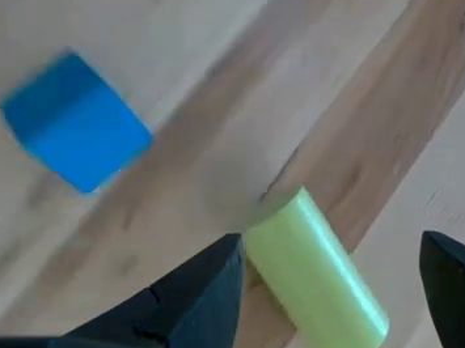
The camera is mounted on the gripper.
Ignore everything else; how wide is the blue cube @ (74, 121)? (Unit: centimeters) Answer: around 4.0 centimeters
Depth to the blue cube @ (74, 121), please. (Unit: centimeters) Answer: around 12.7 centimeters
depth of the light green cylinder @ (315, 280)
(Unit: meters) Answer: around 0.143 meters
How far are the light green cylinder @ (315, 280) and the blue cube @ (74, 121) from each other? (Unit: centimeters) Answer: around 9.1 centimeters
